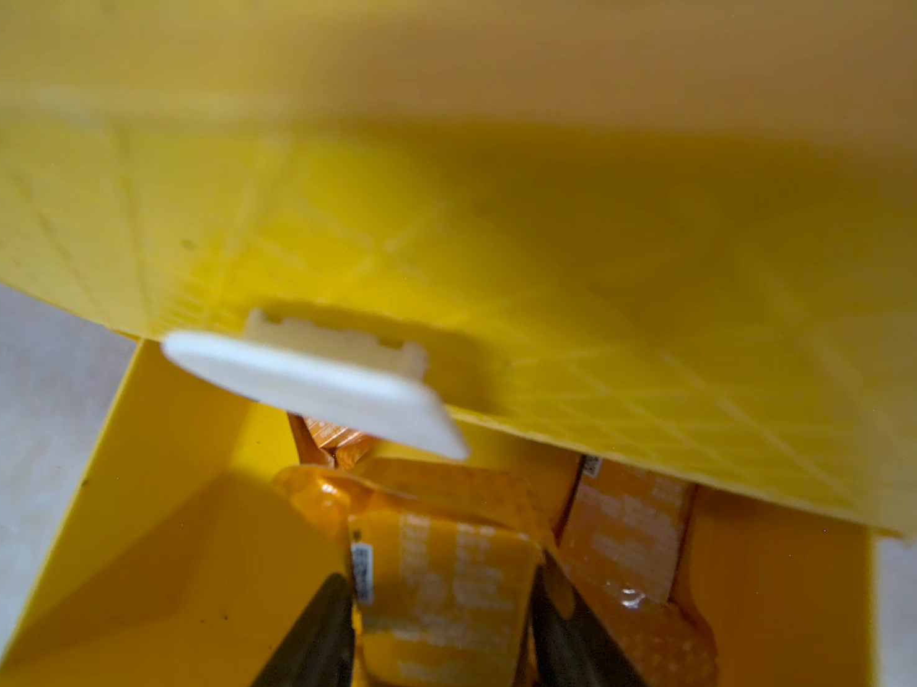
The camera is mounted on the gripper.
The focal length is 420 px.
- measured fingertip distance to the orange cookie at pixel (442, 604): 0.8 inches.
